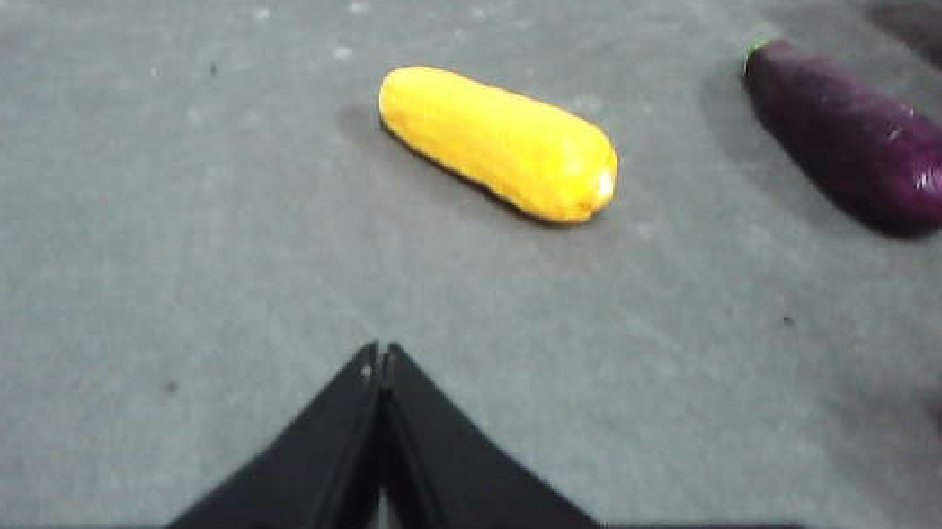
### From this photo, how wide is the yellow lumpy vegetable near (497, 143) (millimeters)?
Approximately 43 mm.

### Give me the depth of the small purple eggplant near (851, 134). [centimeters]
The depth is 34.6 cm.

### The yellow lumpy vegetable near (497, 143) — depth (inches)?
Looks like 13.6 in.

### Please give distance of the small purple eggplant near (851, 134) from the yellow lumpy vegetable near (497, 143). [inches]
My estimate is 5.9 in.

